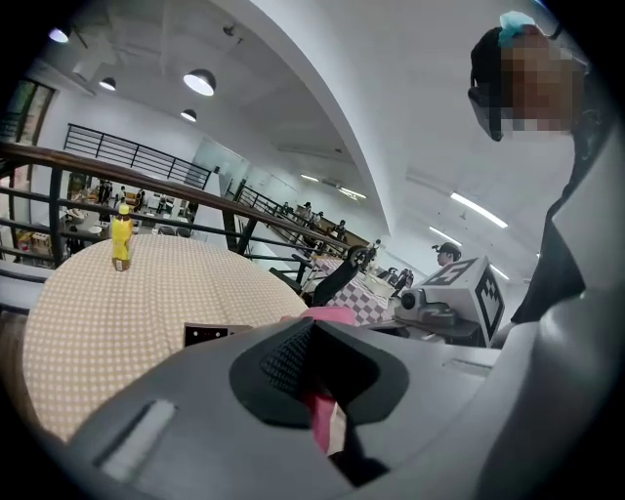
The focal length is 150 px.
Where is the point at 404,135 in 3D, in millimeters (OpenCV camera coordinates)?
(1973, -2386, 2397)

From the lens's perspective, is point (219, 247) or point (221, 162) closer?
point (219, 247)

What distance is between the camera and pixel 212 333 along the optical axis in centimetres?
26.9

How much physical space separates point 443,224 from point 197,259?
7.748 metres

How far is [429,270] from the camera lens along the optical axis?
5.389m

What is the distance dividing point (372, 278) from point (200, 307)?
6.147 feet

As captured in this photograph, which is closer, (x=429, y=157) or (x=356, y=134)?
(x=356, y=134)

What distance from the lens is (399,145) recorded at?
255.7 cm

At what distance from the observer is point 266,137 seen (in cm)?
619.3

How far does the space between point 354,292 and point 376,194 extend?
7.595 ft

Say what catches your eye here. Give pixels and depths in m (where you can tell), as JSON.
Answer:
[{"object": "pink cloth", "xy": [317, 418]}, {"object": "dark slab", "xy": [211, 333], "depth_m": 0.268}]

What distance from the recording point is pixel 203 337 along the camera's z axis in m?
0.252

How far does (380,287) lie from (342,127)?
78.47 inches

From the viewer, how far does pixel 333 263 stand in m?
2.111

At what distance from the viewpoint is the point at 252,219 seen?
1181 mm

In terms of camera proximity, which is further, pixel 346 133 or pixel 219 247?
pixel 346 133

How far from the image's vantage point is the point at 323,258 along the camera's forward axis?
205.3cm

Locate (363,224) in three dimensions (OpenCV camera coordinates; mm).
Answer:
(2406, -1051, 6674)
